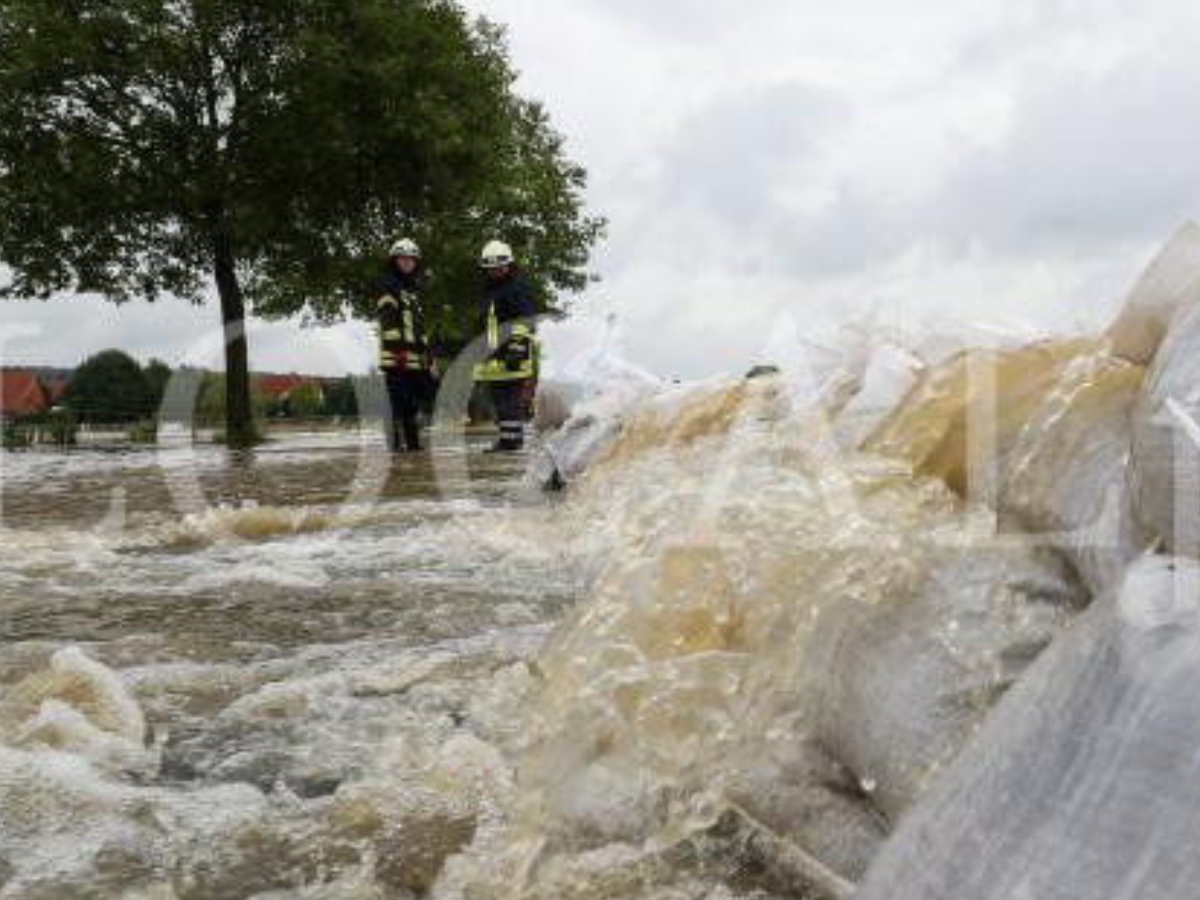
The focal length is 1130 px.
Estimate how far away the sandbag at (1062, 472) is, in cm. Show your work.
Endpoints: (1102, 352), (1087, 590)
Real size ≈ 33.1 cm
Size in the image = √((1102 − 1087)² + (590 − 352)²) = 238 px
Depth = focal length × real size ÷ size in the image = 1130 × 33.1 ÷ 238 = 157.2 cm
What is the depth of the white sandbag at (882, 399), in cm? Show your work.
Endpoints: (908, 347), (841, 444)
Real size ≈ 27.1 cm
Size in the image = √((908 − 841)² + (444 − 347)²) = 118 px
Depth = focal length × real size ÷ size in the image = 1130 × 27.1 ÷ 118 = 259.5 cm
